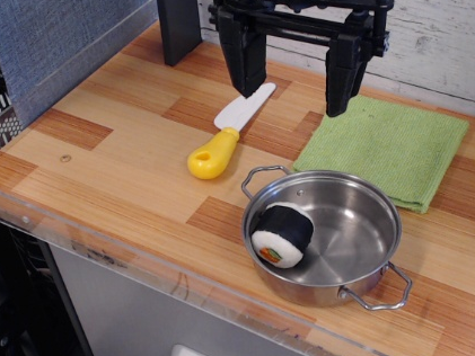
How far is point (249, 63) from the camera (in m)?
0.386
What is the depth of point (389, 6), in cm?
33.3
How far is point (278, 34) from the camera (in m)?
0.367
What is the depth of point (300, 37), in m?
0.362
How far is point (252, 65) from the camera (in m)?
0.390
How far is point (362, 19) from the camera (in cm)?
34.5
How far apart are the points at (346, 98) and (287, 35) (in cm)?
4.6
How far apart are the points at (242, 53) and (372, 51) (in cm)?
7.2
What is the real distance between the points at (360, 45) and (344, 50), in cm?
0.8
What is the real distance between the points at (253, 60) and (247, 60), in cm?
0.8
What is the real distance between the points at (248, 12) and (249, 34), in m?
0.012
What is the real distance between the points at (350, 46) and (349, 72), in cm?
1.5
